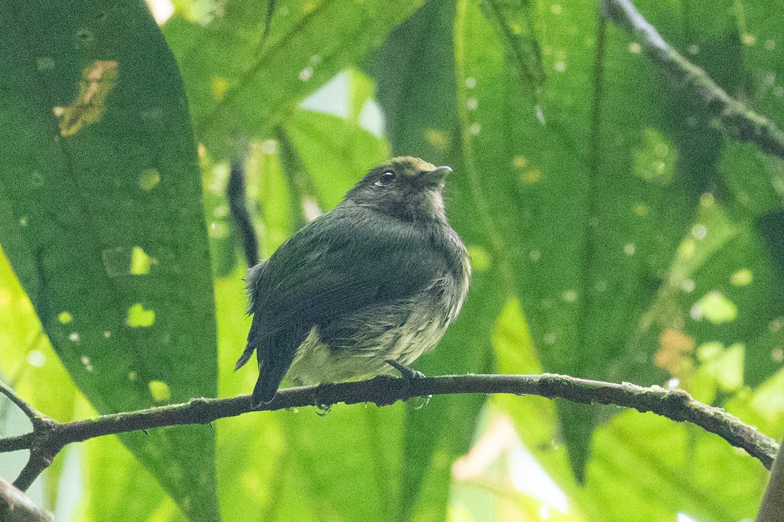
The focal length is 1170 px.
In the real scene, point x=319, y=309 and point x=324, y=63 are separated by 0.07 meters, point to point.
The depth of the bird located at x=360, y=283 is 0.33 meters.
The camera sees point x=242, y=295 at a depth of 0.36 meters.
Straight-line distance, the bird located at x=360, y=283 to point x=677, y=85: 0.11 meters.
